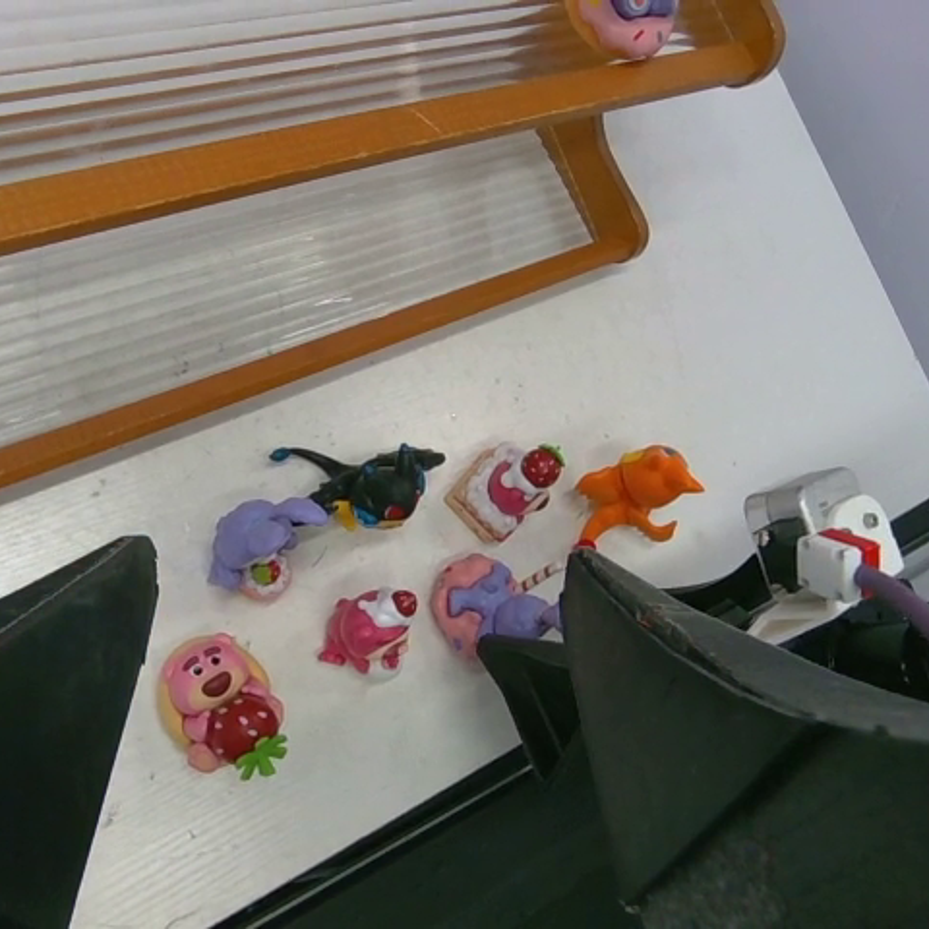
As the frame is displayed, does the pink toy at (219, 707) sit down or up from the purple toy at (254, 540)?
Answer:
down
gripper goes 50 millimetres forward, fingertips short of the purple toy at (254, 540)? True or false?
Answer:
true
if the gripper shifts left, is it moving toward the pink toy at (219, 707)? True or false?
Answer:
true
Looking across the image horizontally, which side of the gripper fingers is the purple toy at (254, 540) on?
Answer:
left
